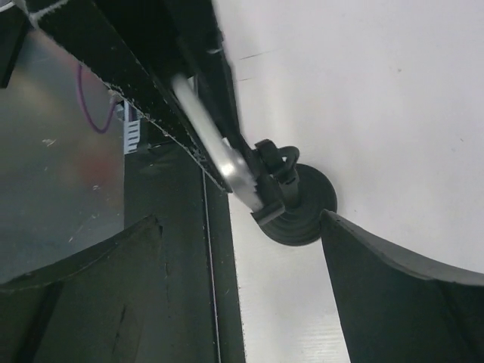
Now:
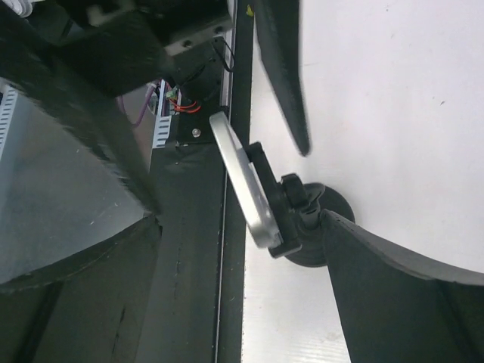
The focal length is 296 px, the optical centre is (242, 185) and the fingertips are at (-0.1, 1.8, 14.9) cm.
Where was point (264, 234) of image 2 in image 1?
[241, 182]
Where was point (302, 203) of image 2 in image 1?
[278, 165]
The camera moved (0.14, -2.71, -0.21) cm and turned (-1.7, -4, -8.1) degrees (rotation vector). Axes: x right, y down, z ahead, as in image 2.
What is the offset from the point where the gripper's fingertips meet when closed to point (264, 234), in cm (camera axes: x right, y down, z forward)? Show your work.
Match in image 1: (241, 182)
Lens distortion: small
Without the rotation = (241, 182) rotated by (1.7, 4, 8.1) degrees = (263, 175)
Parallax in y = 175 - 234 = -59 px
Pixels from centre = 175 - 185 = -10 px
Depth = (focal length * move down - pixels from centre * move ahead) / parallax = (296 * (-2.71) - (-10) * (-0.21)) / (-59) = (-802.16 - 2.1) / (-59) = -804.26 / (-59) = 13.6 cm
Right of the camera = (x - centre x) * depth / focal length = (264 - 242) * 13.6 / 296 = 1.0 cm
Down from the camera = (y - centre y) * depth / focal length = (234 - 185) * 13.6 / 296 = 2.3 cm
From the fingertips = (right, down, depth) - fingertips = (1.0, 2.3, 13.6) - (-0.1, 1.8, 14.9) = (1.1, 0.5, -1.3) cm
Is that point where the fingertips would close? yes
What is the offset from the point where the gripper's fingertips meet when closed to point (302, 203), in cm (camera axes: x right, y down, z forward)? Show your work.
Match in image 1: (278, 165)
Lens distortion: small
Without the rotation = (278, 165) rotated by (1.7, 4, 8.1) degrees = (302, 163)
Parallax in y = 163 - 203 = -40 px
Pixels from centre = 163 - 185 = -22 px
Depth = (focal length * move down - pixels from centre * move ahead) / parallax = (296 * (-2.71) - (-22) * (-0.21)) / (-40) = (-802.16 - 4.62) / (-40) = -806.78 / (-40) = 20.2 cm
Right of the camera = (x - centre x) * depth / focal length = (302 - 242) * 20.2 / 296 = 4.1 cm
Down from the camera = (y - centre y) * depth / focal length = (203 - 185) * 20.2 / 296 = 1.2 cm
From the fingertips = (right, down, depth) - fingertips = (4.1, 1.2, 20.2) - (-0.1, 1.8, 14.9) = (4.2, -0.6, 5.3) cm
Is that point where the fingertips would close? no
